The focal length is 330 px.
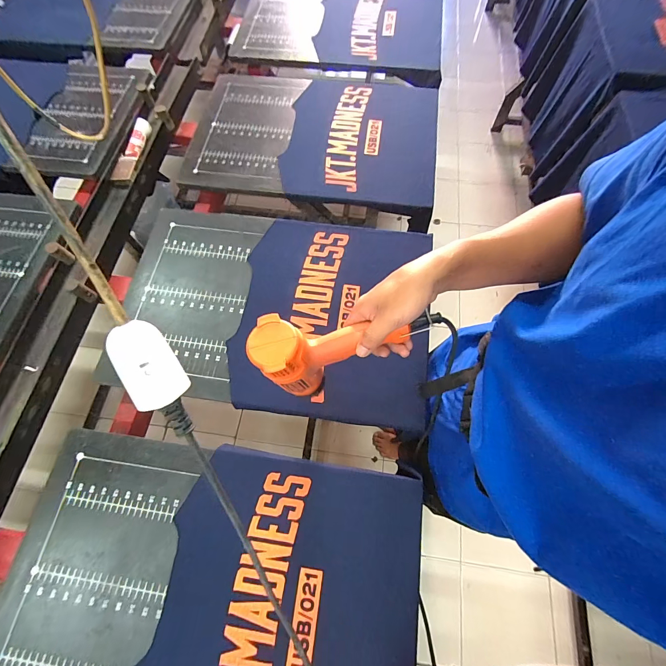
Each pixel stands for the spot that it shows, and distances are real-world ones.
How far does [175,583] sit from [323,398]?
34.4 centimetres

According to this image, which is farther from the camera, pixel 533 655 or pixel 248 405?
pixel 533 655

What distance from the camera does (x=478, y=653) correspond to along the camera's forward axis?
1.073 m

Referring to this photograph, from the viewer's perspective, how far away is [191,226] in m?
0.727

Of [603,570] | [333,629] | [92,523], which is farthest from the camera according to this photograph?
[92,523]

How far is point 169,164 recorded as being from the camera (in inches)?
59.12

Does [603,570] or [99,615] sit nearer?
[603,570]

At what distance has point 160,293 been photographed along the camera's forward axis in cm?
66.7

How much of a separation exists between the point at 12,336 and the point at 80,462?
315 mm

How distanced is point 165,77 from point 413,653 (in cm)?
143.5

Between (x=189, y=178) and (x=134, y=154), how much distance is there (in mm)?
152

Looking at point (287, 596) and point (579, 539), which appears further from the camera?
point (287, 596)

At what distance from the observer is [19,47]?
1.015 meters

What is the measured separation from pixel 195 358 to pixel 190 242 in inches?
10.66

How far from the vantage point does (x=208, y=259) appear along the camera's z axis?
68.8cm

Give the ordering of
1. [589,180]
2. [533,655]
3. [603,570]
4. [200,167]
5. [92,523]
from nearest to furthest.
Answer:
1. [603,570]
2. [589,180]
3. [92,523]
4. [200,167]
5. [533,655]

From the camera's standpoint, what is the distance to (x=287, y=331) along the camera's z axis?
36.6 centimetres

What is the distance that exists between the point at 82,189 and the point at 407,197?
2.695 feet

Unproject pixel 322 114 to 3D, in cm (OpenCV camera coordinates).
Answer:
(-2.8, -57.1, 85.7)

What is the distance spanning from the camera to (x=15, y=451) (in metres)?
0.550

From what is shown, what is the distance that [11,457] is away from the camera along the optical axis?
547 mm

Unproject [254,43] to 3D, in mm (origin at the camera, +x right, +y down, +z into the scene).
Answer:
(-233, -860, 975)

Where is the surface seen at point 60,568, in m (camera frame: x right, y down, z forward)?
(-0.407, 0.351, 0.490)
